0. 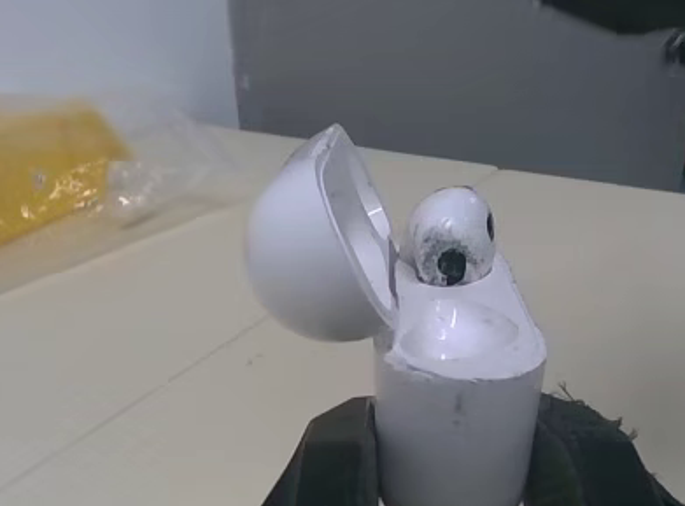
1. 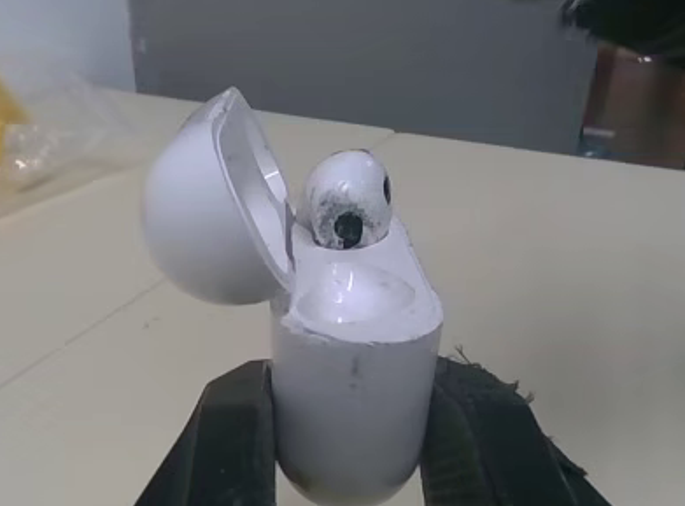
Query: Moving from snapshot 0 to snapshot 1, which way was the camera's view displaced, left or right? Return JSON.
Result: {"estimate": "right"}
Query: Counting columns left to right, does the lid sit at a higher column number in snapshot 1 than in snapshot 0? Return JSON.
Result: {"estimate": "no"}
